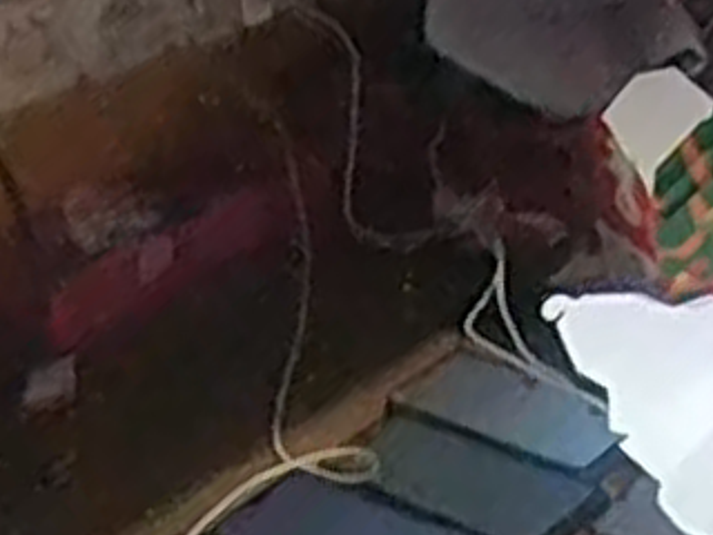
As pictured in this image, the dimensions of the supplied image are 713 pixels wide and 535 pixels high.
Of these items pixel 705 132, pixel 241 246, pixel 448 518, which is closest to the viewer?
pixel 448 518

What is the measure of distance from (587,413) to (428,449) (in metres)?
0.09

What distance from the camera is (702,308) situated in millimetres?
964

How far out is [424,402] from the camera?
94.4cm

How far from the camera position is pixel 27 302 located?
102.8 cm

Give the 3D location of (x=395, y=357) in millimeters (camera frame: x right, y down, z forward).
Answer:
(25, 57, 979)

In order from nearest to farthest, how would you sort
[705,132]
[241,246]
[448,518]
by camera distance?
[448,518], [705,132], [241,246]

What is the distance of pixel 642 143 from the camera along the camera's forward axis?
105.6cm

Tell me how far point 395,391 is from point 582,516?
0.641ft

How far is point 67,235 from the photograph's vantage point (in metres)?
1.02

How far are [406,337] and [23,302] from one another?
0.25m

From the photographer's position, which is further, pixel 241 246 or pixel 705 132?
pixel 241 246

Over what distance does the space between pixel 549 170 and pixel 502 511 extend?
0.976ft

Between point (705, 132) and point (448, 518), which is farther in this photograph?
point (705, 132)

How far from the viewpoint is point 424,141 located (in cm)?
106.4

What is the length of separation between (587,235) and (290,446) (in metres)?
0.25

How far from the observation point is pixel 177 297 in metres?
1.04

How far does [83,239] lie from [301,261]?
14.1 cm

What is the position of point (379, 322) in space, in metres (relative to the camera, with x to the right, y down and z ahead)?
(0.015, 0.035, 0.986)

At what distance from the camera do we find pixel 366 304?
3.248 feet

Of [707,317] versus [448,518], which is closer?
[448,518]

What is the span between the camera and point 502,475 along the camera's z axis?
84.9 cm

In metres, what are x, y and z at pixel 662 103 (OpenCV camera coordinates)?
(0.206, -0.111, 1.041)
